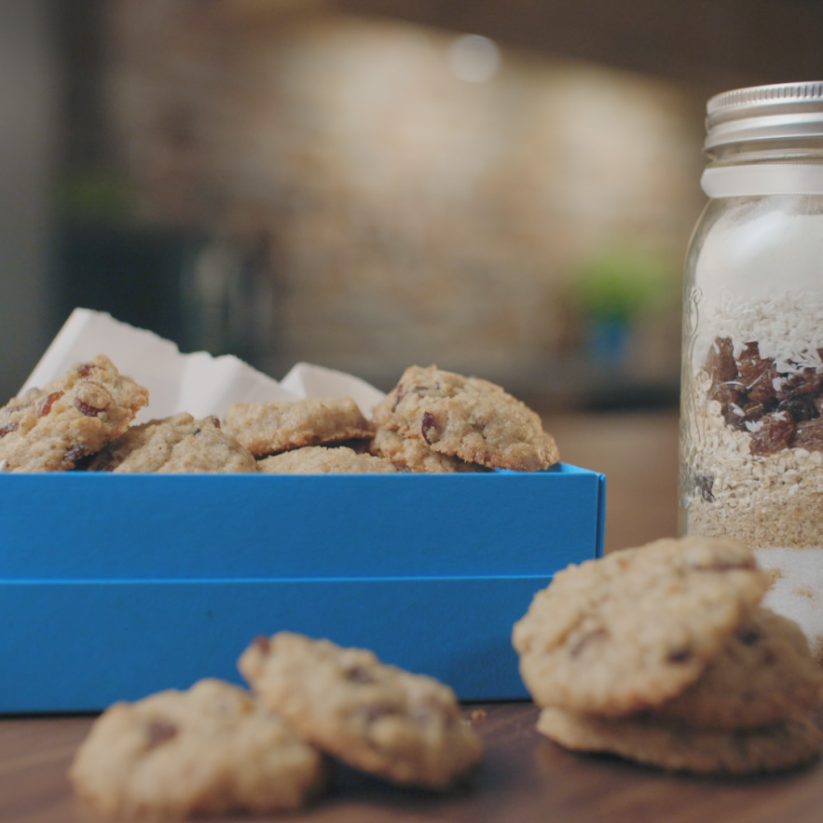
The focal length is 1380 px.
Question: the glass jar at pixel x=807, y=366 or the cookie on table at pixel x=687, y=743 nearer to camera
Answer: the cookie on table

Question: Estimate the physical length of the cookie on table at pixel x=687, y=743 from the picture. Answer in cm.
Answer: 6.6 centimeters

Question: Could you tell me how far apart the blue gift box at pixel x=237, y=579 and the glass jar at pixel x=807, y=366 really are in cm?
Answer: 16.6 centimeters

